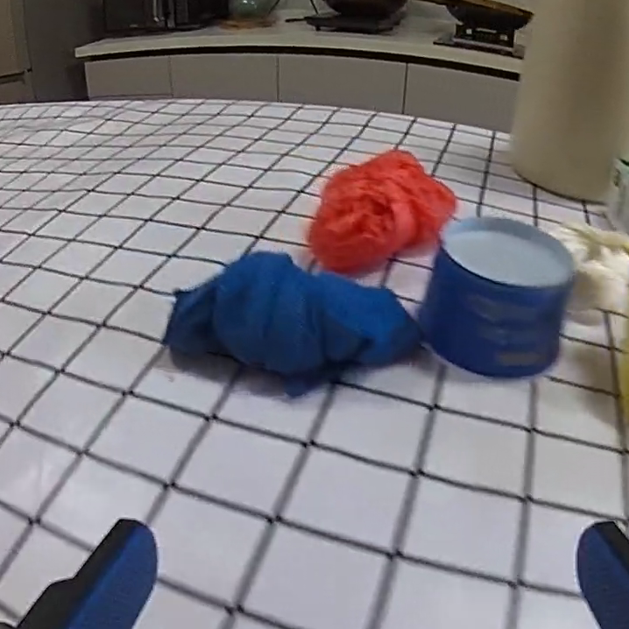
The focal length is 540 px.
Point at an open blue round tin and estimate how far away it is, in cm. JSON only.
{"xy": [500, 304], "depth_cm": 22.8}
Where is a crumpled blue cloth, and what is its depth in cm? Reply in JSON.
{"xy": [290, 326], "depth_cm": 22.3}
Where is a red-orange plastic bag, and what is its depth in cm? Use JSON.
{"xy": [378, 208], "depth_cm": 30.0}
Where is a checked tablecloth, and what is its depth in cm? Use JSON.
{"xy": [290, 497], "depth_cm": 19.8}
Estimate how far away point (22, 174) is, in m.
0.43
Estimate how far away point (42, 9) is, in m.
1.42
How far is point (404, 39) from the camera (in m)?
1.47
